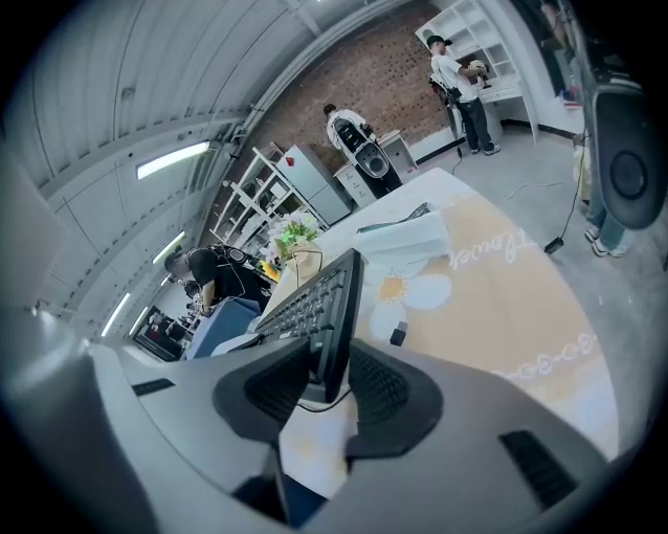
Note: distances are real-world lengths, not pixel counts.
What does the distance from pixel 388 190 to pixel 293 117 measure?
2208 millimetres

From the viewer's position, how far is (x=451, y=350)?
14.3cm

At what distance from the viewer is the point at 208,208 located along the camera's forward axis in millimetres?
3970

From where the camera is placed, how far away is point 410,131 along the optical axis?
79.56 inches

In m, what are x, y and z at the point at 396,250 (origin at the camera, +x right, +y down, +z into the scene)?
(0.109, -0.028, 0.265)

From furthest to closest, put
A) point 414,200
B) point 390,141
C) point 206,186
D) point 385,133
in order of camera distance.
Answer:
point 206,186
point 385,133
point 390,141
point 414,200

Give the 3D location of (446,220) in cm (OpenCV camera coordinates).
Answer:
(21.8, -8.9, 26.3)

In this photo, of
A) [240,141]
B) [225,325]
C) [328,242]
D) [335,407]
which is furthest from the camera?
[240,141]

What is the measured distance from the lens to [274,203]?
2.991 meters

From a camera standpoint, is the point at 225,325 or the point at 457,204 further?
the point at 225,325

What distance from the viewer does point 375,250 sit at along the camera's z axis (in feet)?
0.951

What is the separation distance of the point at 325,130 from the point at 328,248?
2.959m

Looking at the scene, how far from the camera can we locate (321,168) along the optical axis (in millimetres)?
2528

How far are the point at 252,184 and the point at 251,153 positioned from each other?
74.0cm

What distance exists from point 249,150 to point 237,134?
55.9cm

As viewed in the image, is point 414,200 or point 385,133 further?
point 385,133

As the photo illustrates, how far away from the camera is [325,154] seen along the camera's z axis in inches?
103.05

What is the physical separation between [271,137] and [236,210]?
2217 mm

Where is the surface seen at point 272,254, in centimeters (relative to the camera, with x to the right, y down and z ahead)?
(-18.9, -3.7, 46.8)

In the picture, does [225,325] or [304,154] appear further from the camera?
[304,154]

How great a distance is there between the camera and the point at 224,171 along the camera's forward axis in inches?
118.42

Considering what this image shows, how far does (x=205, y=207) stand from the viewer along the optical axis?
155.76 inches

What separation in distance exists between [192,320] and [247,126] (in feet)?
17.940
